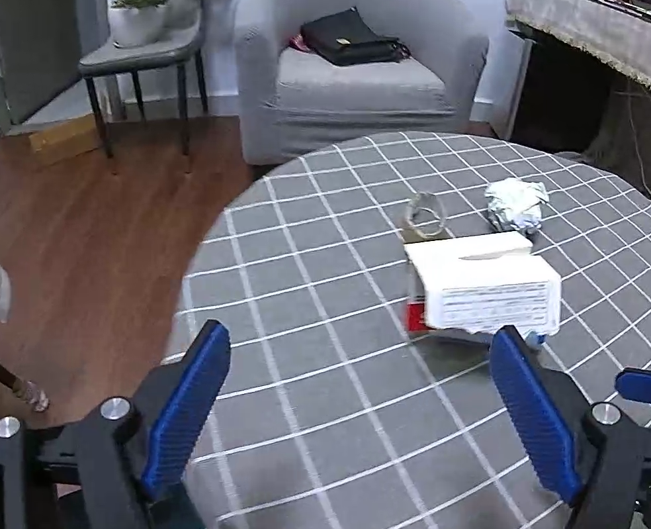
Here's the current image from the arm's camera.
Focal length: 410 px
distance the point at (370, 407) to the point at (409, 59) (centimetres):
126
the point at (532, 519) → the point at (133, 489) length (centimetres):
19
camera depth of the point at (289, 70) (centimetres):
107
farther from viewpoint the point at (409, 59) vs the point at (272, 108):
point at (409, 59)
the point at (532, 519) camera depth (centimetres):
15
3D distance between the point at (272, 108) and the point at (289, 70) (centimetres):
14
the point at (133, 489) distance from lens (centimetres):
6
